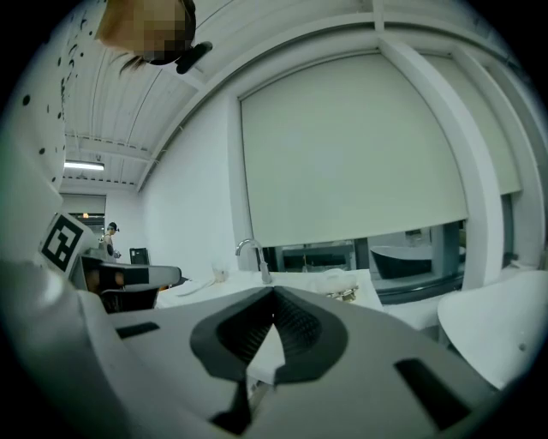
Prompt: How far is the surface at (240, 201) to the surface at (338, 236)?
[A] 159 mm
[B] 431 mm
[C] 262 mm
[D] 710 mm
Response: [D] 710 mm

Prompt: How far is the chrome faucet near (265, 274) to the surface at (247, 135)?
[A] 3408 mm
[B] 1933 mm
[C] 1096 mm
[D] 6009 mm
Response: [C] 1096 mm

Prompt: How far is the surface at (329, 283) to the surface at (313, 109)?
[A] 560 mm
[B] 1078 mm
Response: [B] 1078 mm

